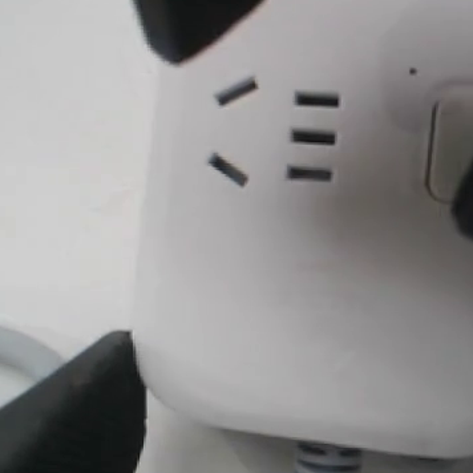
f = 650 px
In the left-right direction, the end switch at (x=445, y=138) is displaced from the claw by 1.6 cm to the right.
In image space, the end effector points at the end switch at (x=445, y=138) after moving up.
